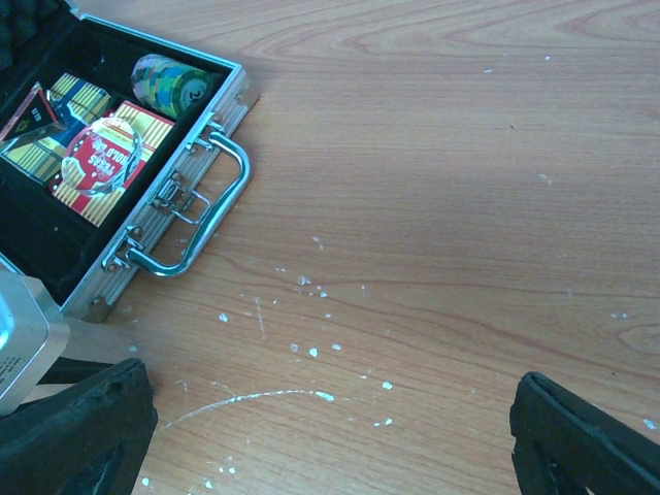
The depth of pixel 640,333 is 187 millimetres.
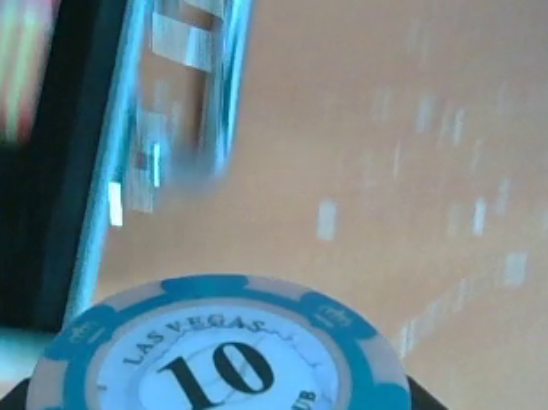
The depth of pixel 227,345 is 83 millimetres.
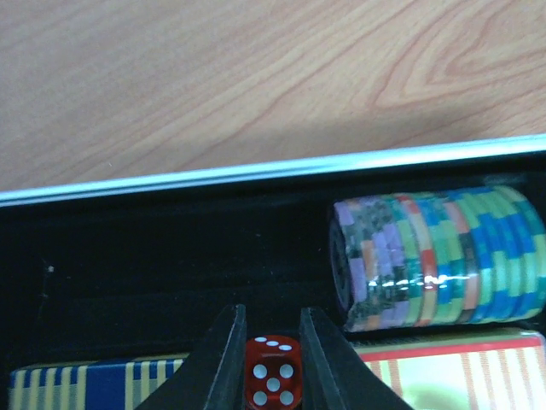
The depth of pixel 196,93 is 144 millimetres.
